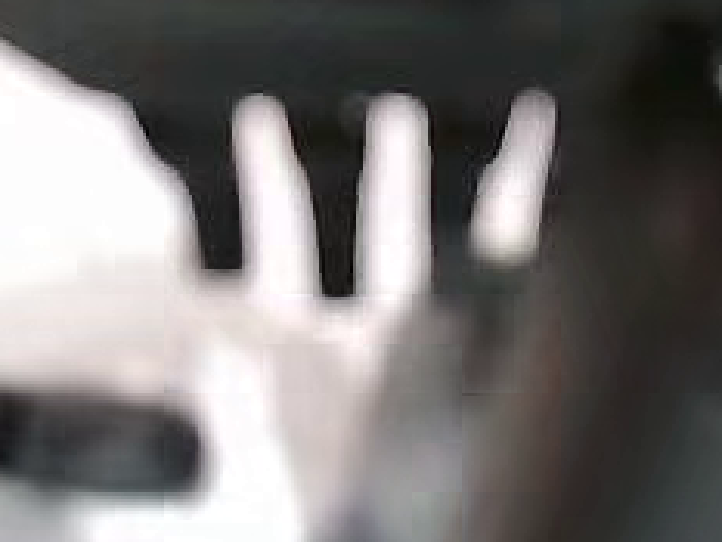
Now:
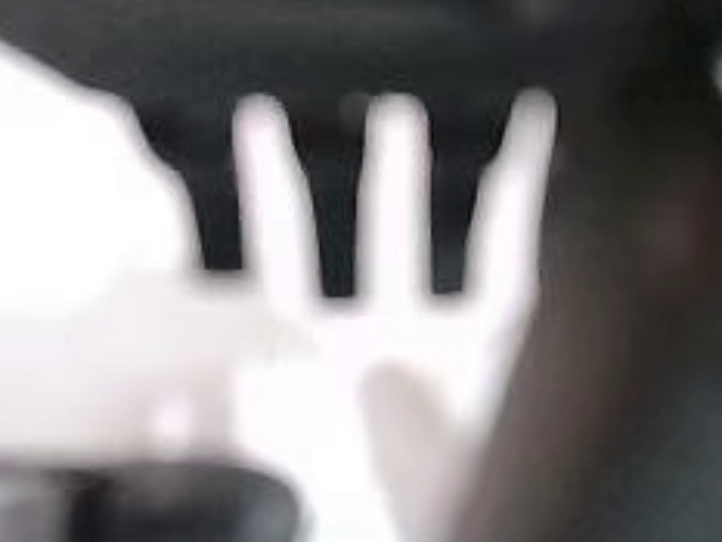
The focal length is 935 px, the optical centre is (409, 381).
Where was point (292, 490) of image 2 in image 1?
[195, 435]
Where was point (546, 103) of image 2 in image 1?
on the gripper
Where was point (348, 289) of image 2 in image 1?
on the gripper
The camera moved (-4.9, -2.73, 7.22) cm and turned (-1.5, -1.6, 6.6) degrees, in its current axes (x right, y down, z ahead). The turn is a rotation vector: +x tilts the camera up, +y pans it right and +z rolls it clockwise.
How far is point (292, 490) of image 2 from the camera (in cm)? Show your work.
In image 1: (195, 435)
Lens distortion: small
With the camera's turn undone = (195, 435) rotated by (1.5, 1.6, -6.6) degrees = (229, 433)
Parallax in x = 229 - 292 = -63 px
Pixels from centre = 229 - 409 = -180 px
Depth = (focal length * move right - pixels from centre * move ahead) / parallax = (935 * (-4.9) - (-180) * 7.22) / (-63) = (-4581.5 - (-1299.6)) / (-63) = -3281.9 / (-63) = 52.1 cm
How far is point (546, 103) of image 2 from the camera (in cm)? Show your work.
In image 1: it moves with the camera, so can't triangulate
Depth ~ 6.3 cm
